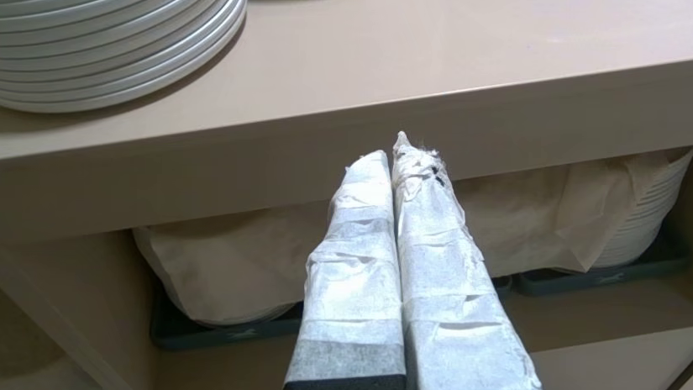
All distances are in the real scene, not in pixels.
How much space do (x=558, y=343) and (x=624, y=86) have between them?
472mm

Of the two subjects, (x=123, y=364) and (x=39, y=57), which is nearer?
(x=39, y=57)

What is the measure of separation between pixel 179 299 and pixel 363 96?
45.4 centimetres

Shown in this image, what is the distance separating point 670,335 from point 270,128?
704mm

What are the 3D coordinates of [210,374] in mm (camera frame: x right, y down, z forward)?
(-193, 255, 761)

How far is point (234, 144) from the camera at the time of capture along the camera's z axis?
38.6 centimetres

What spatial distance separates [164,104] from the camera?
1.279 ft

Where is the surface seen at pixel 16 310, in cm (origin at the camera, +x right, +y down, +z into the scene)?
(-47.7, 16.7, 77.2)

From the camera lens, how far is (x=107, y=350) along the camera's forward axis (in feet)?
2.08

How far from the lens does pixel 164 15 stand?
14.38 inches

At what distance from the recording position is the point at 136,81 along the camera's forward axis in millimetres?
381

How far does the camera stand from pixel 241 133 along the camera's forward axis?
14.75 inches

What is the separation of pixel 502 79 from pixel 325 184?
155 millimetres

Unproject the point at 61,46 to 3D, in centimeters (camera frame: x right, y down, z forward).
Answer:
(-18.4, -9.6, 34.6)

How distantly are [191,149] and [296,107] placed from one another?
3.21 inches

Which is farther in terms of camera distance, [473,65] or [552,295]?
[552,295]

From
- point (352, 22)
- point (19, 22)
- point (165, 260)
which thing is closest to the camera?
point (19, 22)

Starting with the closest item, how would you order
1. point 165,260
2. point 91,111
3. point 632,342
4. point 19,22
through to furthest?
1. point 19,22
2. point 91,111
3. point 165,260
4. point 632,342

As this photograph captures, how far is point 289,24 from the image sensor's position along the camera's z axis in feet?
1.49

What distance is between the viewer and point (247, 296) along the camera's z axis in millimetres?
714

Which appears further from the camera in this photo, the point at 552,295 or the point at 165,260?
the point at 552,295

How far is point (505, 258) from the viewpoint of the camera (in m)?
0.71

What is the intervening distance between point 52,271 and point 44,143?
0.720 ft
